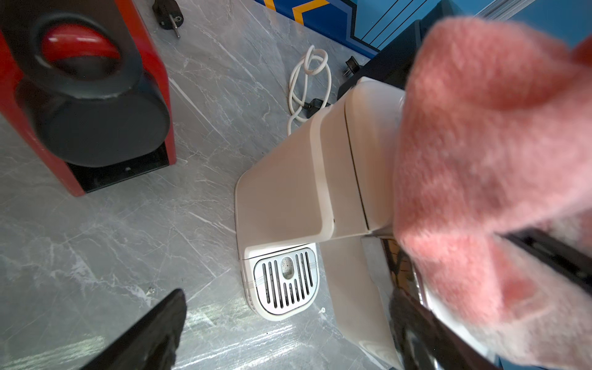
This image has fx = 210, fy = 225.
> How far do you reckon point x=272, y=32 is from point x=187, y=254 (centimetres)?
about 44.1 centimetres
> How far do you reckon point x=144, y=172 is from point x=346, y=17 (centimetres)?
about 58.8 centimetres
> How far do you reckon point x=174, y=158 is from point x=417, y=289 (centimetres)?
about 27.9 centimetres
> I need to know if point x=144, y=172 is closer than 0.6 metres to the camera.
yep
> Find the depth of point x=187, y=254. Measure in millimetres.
about 260 millimetres
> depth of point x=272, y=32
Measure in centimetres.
about 44.8 centimetres
